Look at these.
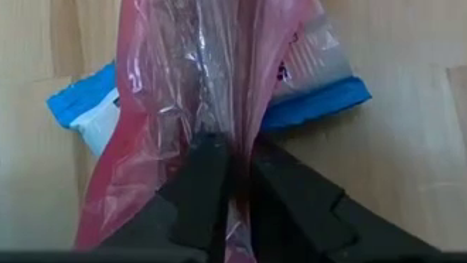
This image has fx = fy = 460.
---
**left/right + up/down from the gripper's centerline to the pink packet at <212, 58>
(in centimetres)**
0.6cm to the left, then 2.4cm up

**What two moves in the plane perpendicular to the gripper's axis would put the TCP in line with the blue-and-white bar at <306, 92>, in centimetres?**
1.6cm to the right, then 1.4cm up

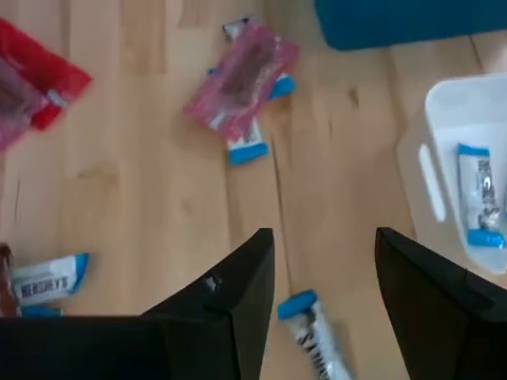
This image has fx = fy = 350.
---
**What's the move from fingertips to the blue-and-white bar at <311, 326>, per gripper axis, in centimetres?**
0.4cm to the left, then 13.2cm down, then 10.9cm forward

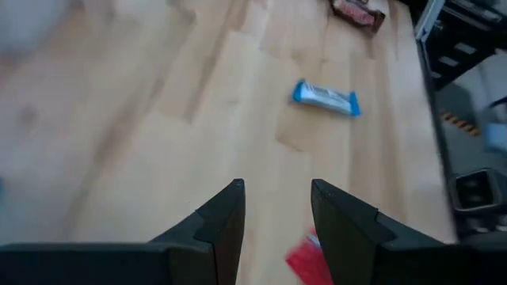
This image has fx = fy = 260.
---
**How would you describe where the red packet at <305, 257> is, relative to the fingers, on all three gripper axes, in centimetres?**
3.3cm to the right, then 11.5cm down, then 8.1cm forward

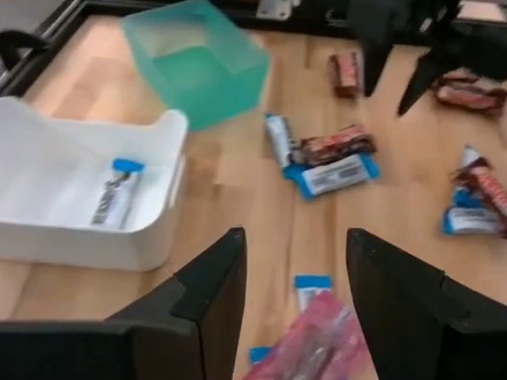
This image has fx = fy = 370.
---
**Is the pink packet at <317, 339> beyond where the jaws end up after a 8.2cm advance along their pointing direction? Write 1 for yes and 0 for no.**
1

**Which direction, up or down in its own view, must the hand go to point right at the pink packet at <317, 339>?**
down

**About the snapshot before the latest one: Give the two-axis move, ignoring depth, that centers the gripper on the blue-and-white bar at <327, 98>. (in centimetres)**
7.4cm to the right, then 0.3cm up

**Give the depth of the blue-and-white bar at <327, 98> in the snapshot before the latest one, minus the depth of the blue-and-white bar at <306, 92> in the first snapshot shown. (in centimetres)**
19.9cm

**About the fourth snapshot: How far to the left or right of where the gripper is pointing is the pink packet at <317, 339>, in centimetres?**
3.2cm to the right

